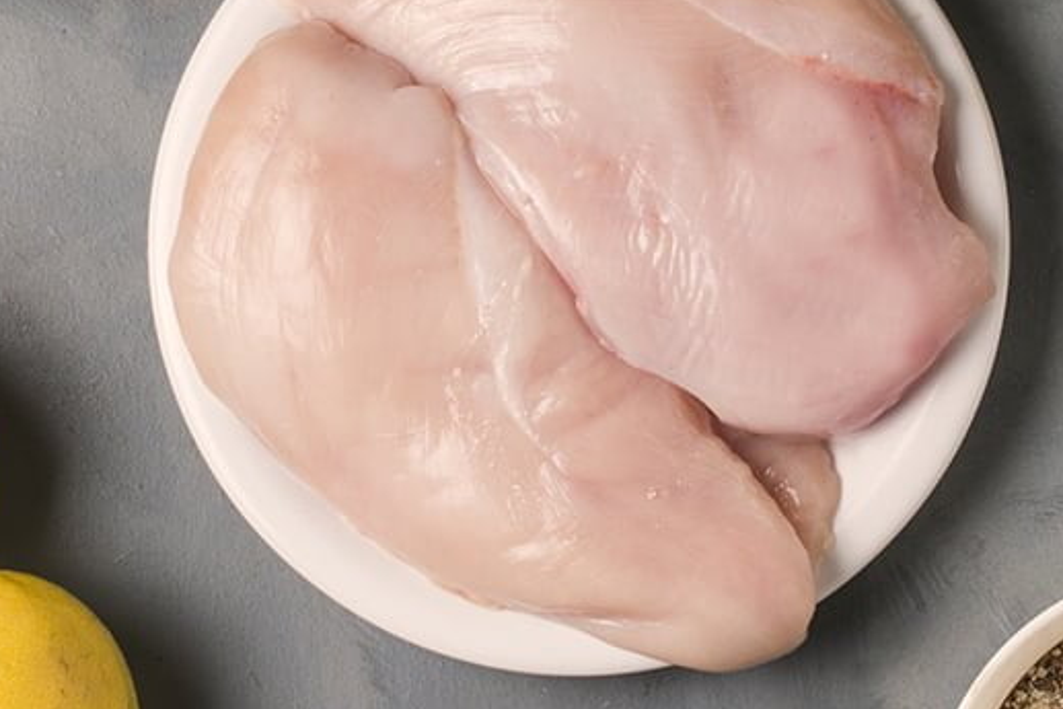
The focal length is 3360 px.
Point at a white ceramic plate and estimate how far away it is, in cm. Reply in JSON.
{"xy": [864, 461], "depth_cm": 67.5}
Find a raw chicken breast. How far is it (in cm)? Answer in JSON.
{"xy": [677, 122], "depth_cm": 66.1}
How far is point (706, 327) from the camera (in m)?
0.662
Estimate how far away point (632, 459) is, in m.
0.662
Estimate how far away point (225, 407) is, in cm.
67.9
